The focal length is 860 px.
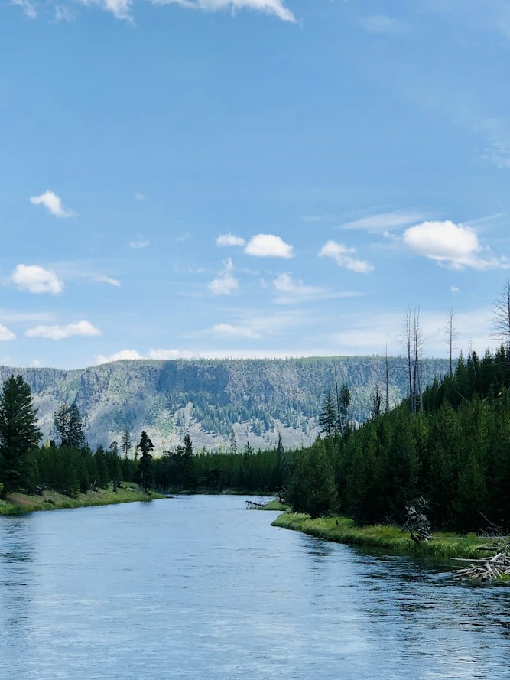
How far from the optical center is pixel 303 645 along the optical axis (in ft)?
99.5

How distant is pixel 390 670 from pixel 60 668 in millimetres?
10296

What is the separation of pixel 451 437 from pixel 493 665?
5324 centimetres

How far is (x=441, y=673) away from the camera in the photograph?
25673mm

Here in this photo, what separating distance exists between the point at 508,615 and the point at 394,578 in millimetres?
12839

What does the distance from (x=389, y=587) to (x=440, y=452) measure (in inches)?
1357

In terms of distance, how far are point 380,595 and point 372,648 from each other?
39.8 feet

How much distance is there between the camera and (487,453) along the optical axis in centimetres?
7306

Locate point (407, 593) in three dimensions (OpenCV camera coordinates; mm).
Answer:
(7550, 12587, 41909)

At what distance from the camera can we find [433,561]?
5813cm

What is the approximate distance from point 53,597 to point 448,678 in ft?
75.2

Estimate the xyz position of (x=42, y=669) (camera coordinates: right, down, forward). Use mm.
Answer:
(-6581, 10193, 26183)

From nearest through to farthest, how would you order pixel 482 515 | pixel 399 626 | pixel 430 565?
1. pixel 399 626
2. pixel 430 565
3. pixel 482 515

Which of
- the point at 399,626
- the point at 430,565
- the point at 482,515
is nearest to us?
the point at 399,626

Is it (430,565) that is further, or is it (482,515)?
(482,515)

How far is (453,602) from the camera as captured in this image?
39.4m

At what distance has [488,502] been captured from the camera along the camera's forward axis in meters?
68.9

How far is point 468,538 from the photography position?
6463 centimetres

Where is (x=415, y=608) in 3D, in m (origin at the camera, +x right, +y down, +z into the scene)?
(7.13, 11.91, 37.46)

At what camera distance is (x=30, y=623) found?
3426 centimetres

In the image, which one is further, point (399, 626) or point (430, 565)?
point (430, 565)

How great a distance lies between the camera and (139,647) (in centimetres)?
2967
